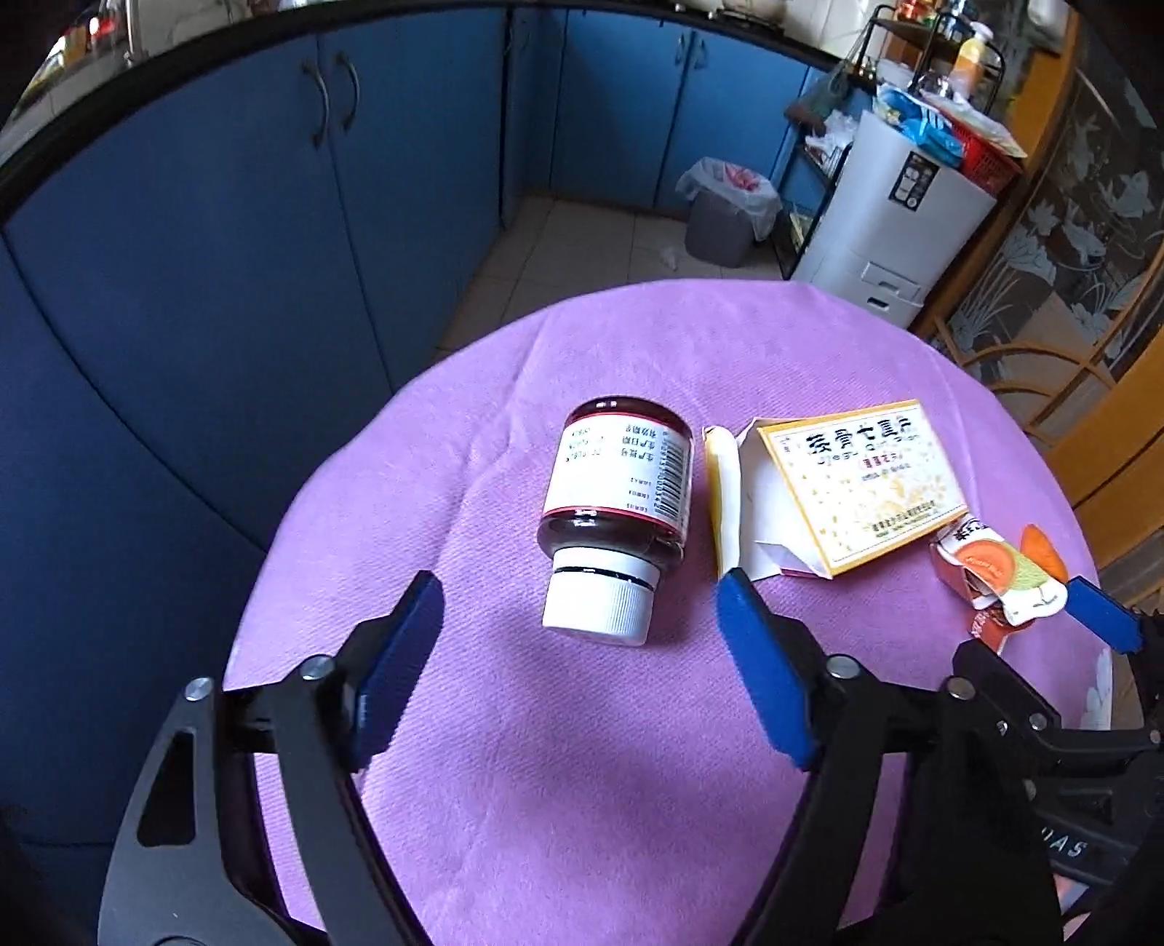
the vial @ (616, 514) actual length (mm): 68
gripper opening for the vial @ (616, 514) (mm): 39
